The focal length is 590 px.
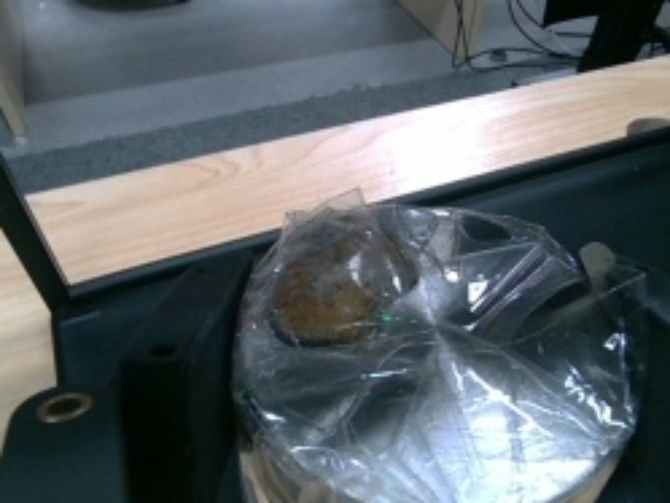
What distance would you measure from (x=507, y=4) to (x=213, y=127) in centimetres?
101.9

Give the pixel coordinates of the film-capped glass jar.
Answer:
(434, 367)

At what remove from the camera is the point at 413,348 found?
8.3cm

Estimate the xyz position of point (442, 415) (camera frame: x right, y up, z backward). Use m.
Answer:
(0.014, -0.021, -0.076)

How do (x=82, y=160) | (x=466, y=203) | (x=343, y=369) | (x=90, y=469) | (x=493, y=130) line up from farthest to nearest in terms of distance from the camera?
(x=82, y=160), (x=493, y=130), (x=466, y=203), (x=343, y=369), (x=90, y=469)

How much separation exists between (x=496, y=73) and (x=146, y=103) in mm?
1011

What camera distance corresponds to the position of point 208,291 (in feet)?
0.297

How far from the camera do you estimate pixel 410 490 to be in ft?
0.226

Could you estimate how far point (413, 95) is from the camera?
1659 mm

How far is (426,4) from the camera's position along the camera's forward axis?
186.4cm

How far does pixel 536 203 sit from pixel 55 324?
0.804 feet

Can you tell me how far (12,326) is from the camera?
0.879ft

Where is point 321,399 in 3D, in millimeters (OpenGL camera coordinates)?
(-2, -20, -79)

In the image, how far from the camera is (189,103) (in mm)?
1608

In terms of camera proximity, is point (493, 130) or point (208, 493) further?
point (493, 130)

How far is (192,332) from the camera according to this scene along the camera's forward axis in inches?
3.09

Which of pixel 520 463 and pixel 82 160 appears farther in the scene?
pixel 82 160
